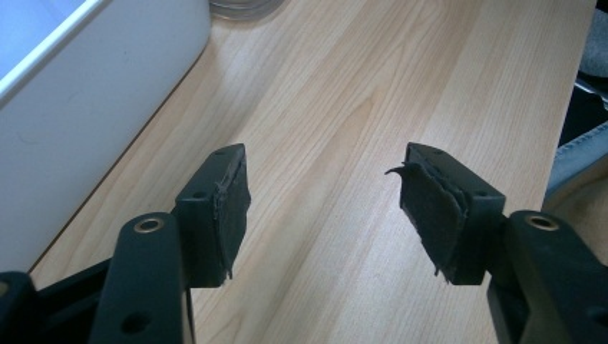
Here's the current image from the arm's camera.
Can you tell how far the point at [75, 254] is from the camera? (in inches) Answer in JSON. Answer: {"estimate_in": 5.8}
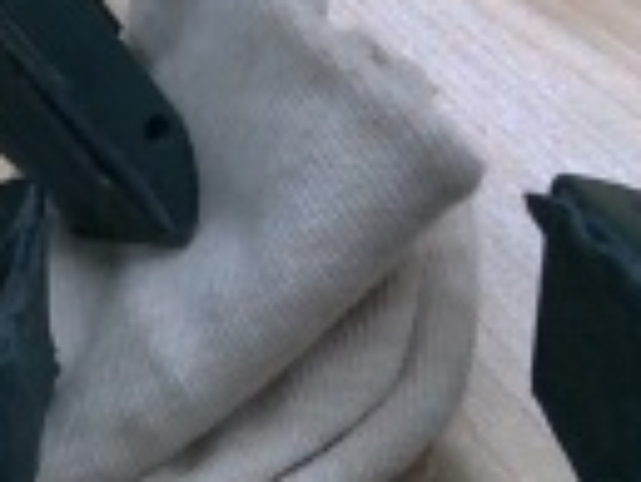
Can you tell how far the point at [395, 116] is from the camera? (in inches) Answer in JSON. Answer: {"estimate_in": 3.2}
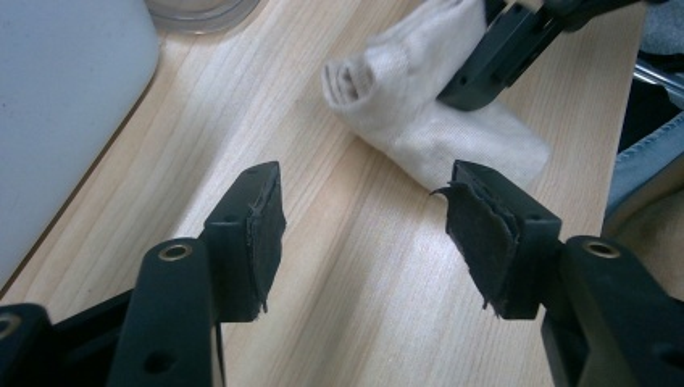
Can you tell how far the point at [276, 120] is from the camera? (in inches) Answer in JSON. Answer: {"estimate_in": 6.6}
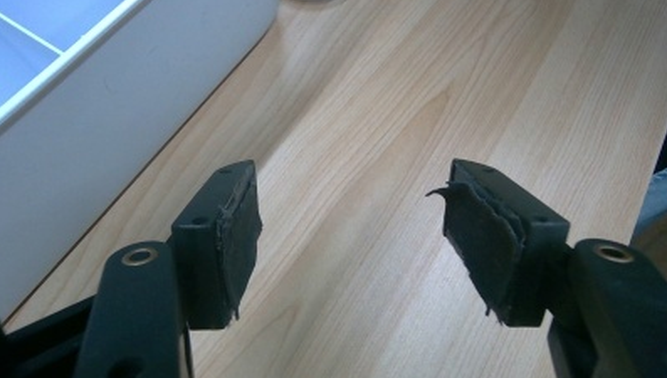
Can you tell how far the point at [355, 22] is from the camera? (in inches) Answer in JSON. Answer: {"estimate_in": 8.6}
